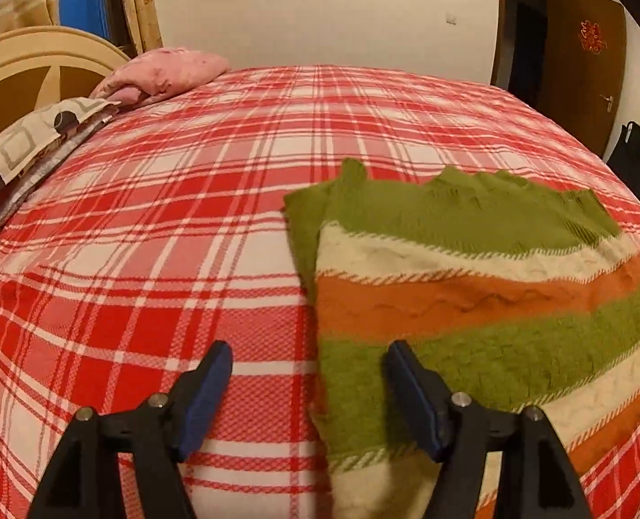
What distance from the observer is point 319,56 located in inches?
58.19

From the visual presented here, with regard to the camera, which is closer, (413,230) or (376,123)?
(413,230)

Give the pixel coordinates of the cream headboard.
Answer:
(14, 79)

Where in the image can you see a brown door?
[587, 52]

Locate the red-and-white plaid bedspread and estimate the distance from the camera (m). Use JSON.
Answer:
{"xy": [136, 246], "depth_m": 0.193}

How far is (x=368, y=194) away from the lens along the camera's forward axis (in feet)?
0.688

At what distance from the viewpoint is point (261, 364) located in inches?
5.10

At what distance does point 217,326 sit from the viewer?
144mm

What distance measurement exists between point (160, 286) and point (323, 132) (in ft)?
0.890

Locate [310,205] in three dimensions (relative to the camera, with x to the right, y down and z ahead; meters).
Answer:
(-0.006, -0.039, 0.193)

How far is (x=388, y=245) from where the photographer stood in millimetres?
162

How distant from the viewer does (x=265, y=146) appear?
304mm

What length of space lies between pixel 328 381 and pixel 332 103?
1.586ft

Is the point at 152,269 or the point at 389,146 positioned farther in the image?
the point at 389,146

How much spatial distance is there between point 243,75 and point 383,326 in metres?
1.031

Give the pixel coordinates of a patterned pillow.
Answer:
[23,147]

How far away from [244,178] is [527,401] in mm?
285

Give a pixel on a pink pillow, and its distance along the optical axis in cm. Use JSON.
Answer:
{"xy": [167, 73], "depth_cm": 63.1}

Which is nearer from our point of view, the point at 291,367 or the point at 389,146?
the point at 291,367

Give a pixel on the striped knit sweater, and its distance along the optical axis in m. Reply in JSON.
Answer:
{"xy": [474, 282], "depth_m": 0.137}

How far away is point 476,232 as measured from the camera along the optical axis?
0.193 m

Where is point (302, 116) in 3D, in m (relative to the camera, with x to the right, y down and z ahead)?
(-0.024, -0.221, 0.383)

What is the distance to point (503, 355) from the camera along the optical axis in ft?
0.350
